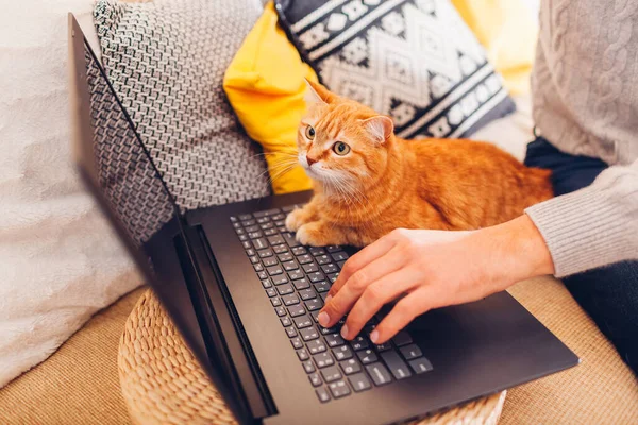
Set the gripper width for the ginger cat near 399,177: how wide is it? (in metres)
Approximately 0.129 meters.
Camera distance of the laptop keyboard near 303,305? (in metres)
Approximately 0.645 meters.
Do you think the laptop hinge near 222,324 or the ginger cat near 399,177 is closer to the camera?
The laptop hinge.
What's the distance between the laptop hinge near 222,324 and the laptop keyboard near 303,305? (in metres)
Approximately 0.079 meters.
